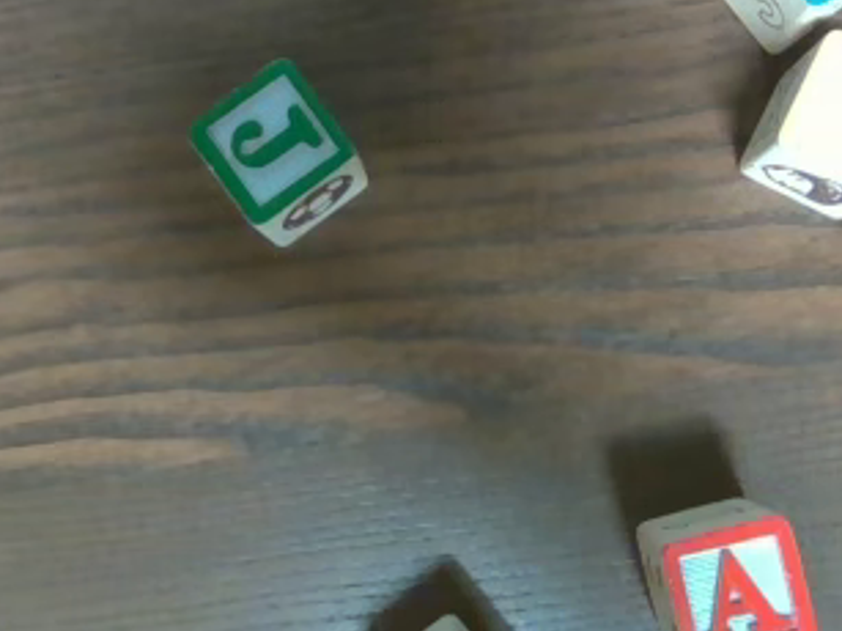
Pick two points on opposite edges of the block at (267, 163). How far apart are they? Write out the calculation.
True size: about 2.9 cm
Edges: (229, 191), (331, 117)
Apparent size = sqrt((331 - 229)^2 + (191 - 117)^2) = 126 px
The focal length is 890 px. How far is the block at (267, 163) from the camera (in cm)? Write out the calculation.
Depth = focal length * true size / apparent size = 890 * 2.9 / 126 = 20.5 cm
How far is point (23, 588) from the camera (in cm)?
23.7
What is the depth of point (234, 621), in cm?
23.4
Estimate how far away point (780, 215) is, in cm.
23.1
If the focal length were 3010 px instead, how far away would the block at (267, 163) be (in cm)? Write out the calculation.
Depth = focal length * true size / apparent size = 3010 * 2.9 / 126 = 69.3 cm
